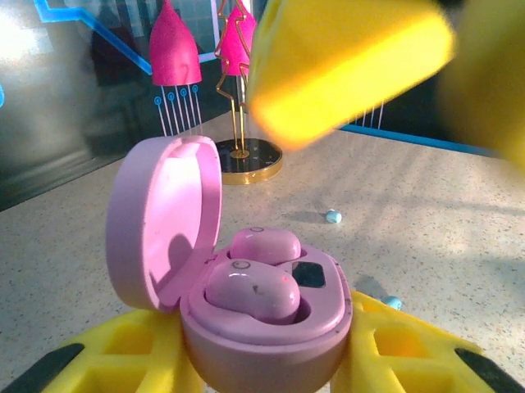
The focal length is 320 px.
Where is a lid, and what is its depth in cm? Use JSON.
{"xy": [160, 222], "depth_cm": 8.1}
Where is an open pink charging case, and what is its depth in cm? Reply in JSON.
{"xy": [267, 348], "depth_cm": 5.6}
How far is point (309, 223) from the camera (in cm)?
42.9
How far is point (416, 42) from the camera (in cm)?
7.9
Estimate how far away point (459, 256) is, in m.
0.362
